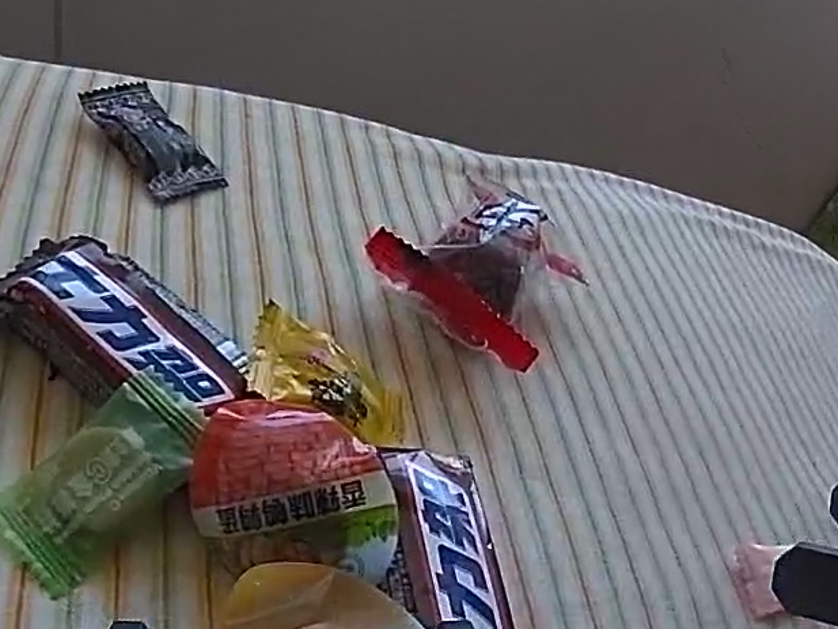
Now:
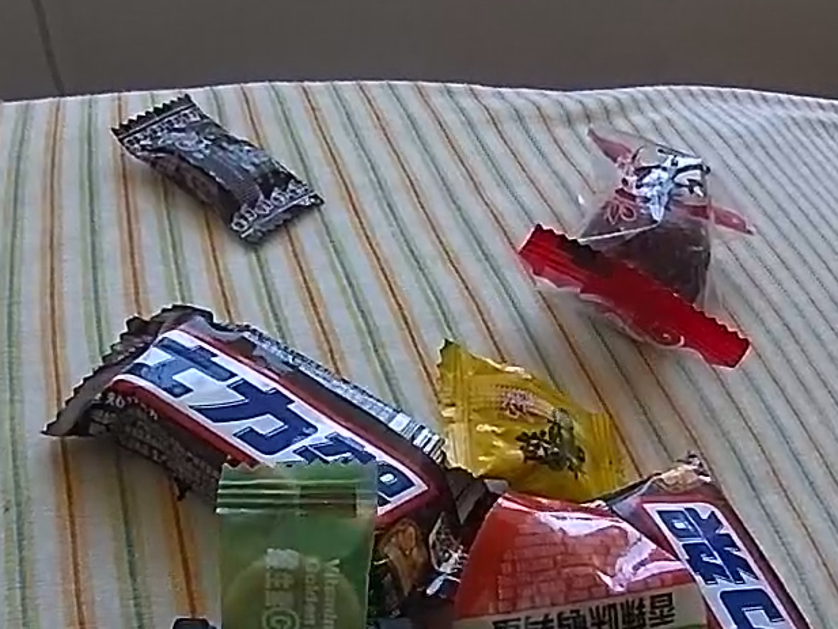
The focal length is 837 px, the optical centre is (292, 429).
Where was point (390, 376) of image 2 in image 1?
[235, 318]
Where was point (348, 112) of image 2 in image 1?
[274, 123]
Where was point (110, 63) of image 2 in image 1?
[109, 53]
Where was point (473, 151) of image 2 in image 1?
[368, 175]
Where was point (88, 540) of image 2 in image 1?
out of view
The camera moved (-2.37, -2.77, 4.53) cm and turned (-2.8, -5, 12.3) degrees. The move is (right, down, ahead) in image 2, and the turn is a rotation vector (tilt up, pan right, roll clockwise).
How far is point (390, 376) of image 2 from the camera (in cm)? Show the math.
Match in image 1: (235, 318)
Lens distortion: small
With the camera's turn undone = (235, 318) rotated by (2.8, 5, -12.3) degrees = (281, 284)
Parallax in x = 281 - 390 = -109 px
Pixels from centre = 281 - 292 = -11 px
Depth = (focal length * move right - pixels from centre * move ahead) / parallax = (837 * (-2.37) - (-11) * 4.53) / (-109) = (-1983.69 - (-49.83)) / (-109) = -1933.86 / (-109) = 17.7 cm
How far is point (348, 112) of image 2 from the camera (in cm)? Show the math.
Match in image 1: (274, 123)
Lens distortion: too large to triangulate
Estimated depth ≈ 24.0 cm
